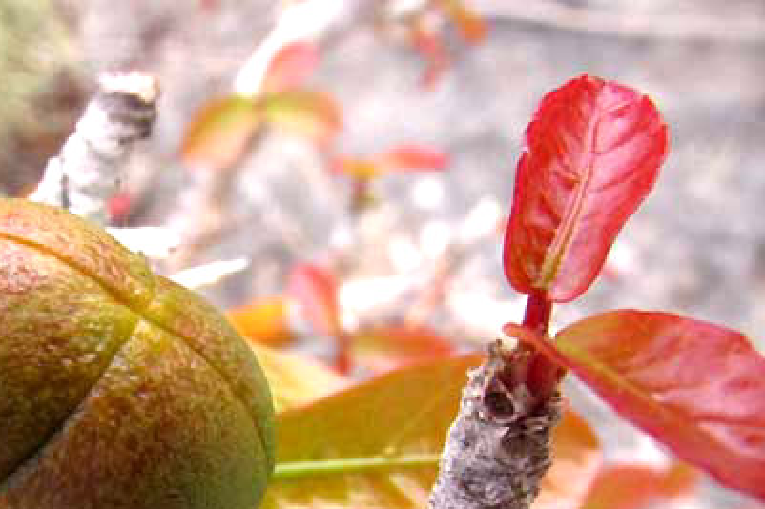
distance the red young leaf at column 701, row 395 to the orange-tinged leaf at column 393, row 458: 1.6 cm
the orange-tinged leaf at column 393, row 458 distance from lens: 5.5 cm
